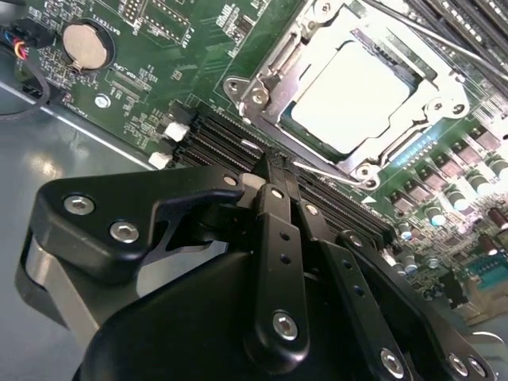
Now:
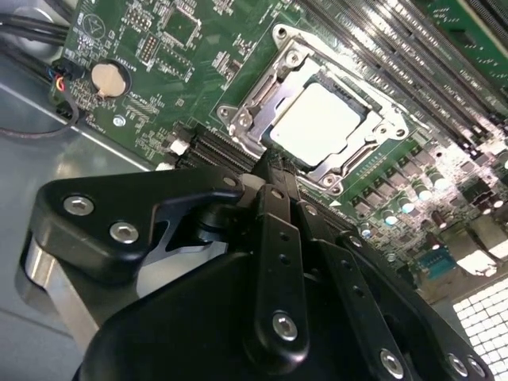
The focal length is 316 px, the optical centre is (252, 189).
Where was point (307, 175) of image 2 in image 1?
[337, 165]
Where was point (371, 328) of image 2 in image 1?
on the gripper
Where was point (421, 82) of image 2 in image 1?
[494, 38]
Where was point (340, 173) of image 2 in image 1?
[378, 162]
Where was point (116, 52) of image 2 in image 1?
[93, 10]
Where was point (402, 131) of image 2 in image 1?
[462, 106]
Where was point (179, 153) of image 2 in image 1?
[177, 139]
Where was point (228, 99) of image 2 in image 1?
[237, 69]
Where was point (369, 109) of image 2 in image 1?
[421, 78]
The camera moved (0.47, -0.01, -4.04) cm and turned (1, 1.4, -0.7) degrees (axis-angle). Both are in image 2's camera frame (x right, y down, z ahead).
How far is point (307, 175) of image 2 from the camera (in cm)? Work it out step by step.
In image 1: (337, 165)
Lens distortion: small
Without the rotation = (337, 165) rotated by (-1, -1.4, 0.7) degrees = (329, 172)
Parallax in x = 329 - 307 = 22 px
Pixels from centre = 329 - 252 = 77 px
Depth = (focal length * move right - pixels from centre * move ahead) / parallax = (316 * 0.47 - 77 * (-4.04)) / 22 = (148.52 - (-311.08)) / 22 = 459.6 / 22 = 20.9 cm
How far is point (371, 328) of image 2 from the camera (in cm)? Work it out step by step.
In image 1: it moves with the camera, so can't triangulate
Depth ~ 7.1 cm
